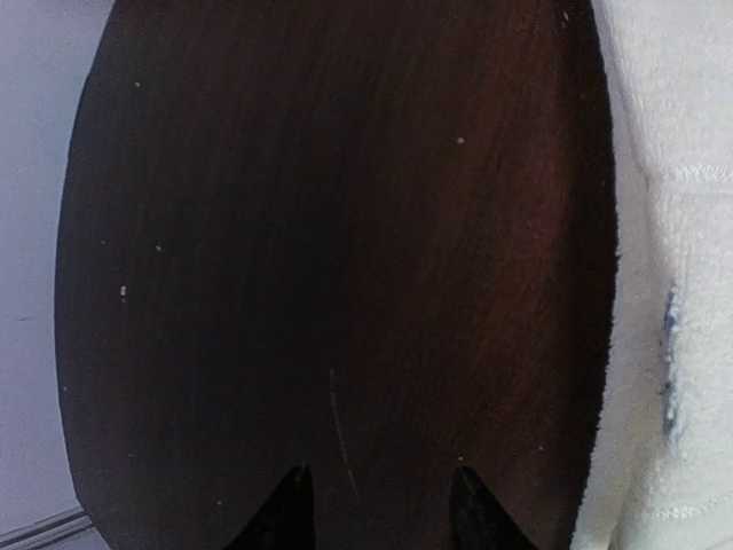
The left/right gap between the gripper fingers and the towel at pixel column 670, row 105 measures 6.5 cm to the right.
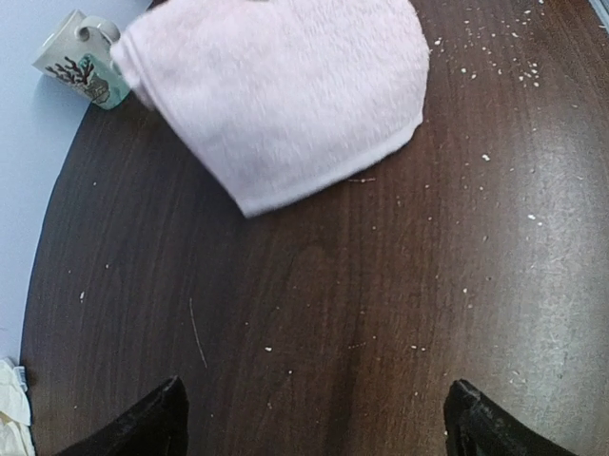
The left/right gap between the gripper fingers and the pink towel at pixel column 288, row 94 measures 1.7 cm to the left.
